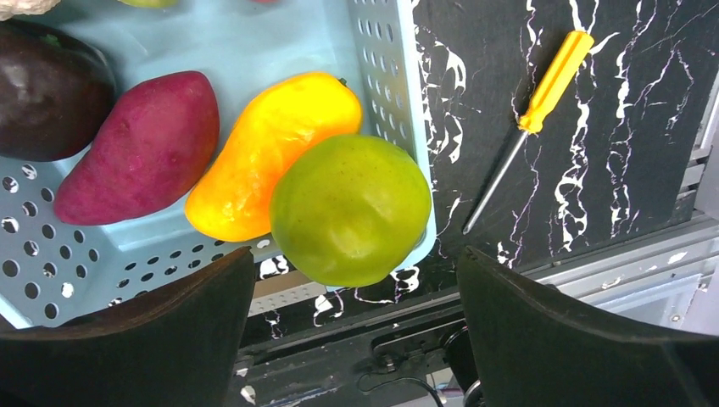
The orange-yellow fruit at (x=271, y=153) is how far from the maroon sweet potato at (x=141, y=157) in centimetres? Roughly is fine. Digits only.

6

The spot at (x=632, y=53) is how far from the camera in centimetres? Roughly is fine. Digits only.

26

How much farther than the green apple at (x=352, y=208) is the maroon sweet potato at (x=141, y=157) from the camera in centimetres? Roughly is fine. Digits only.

3

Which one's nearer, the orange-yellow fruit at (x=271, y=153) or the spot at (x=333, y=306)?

orange-yellow fruit at (x=271, y=153)

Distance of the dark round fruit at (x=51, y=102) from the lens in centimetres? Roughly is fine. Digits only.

16

